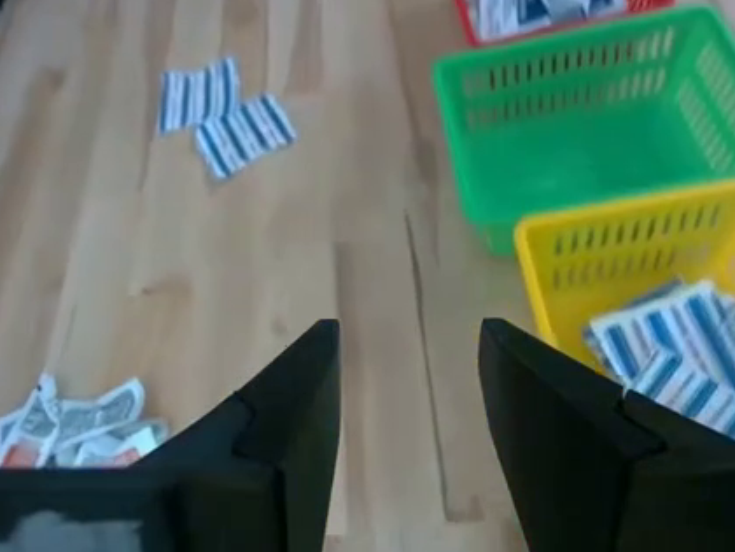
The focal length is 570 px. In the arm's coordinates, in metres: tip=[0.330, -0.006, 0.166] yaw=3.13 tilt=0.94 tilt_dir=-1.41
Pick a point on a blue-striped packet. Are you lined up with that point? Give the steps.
Blue-striped packet: pixel (672, 381)
Spot straight below the gripper: (486, 497)
Error right in the picture ≈ 0.085 m
Error up in the picture ≈ 0.040 m
Picture right, in the arm's axes = (cos(yaw), sin(yaw)) = (cos(3.13), sin(3.13)) = (-1.000, 0.012)
Picture up, in the arm's axes = (-sin(yaw), cos(yaw)) = (-0.012, -1.000)
Move = error right × picture right + error up × picture up = 0.085 × (-1.000, 0.012) + 0.040 × (-0.012, -1.000) = (-0.085, -0.039) m
Target = tip + move = (0.330, -0.006) + (-0.085, -0.039) = (0.245, -0.045) m
Length of the move = √((-0.085)² + (-0.039)²) = 0.094 m
Lined up (within 0.02 m)? 0.094 ≥ 0.02, so no
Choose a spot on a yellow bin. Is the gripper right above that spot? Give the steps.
Yellow bin: pixel (723, 232)
Spot straight below the gripper: (486, 497)
Error right in the picture ≈ 0.123 m
Error up in the picture ≈ 0.105 m
Picture right, in the arm's axes = (cos(yaw), sin(yaw)) = (cos(3.13), sin(3.13)) = (-1.000, 0.012)
Picture up, in the arm's axes = (-sin(yaw), cos(yaw)) = (-0.012, -1.000)
Move = error right × picture right + error up × picture up = 0.123 × (-1.000, 0.012) + 0.105 × (-0.012, -1.000) = (-0.124, -0.104) m
Target = tip + move = (0.330, -0.006) + (-0.124, -0.104) = (0.206, -0.110) m
Length of the move = √((-0.124)² + (-0.104)²) = 0.162 m
Lined up (within 0.02 m)? 0.162 ≥ 0.02, so no
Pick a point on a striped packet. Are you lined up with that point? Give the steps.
Striped packet: pixel (240, 135)
Spot straight below the gripper: (486, 497)
Error right in the picture ≈ -0.142 m
Error up in the picture ≈ 0.236 m
Picture right, in the arm's axes = (cos(yaw), sin(yaw)) = (cos(3.13), sin(3.13)) = (-1.000, 0.012)
Picture up, in the arm's axes = (-sin(yaw), cos(yaw)) = (-0.012, -1.000)
Move = error right × picture right + error up × picture up = -0.142 × (-1.000, 0.012) + 0.236 × (-0.012, -1.000) = (0.139, -0.238) m
Target = tip + move = (0.330, -0.006) + (0.139, -0.238) = (0.469, -0.244) m
Length of the move = √(0.139² + (-0.238)²) = 0.276 m
Lined up (within 0.02 m)? 0.276 ≥ 0.02, so no
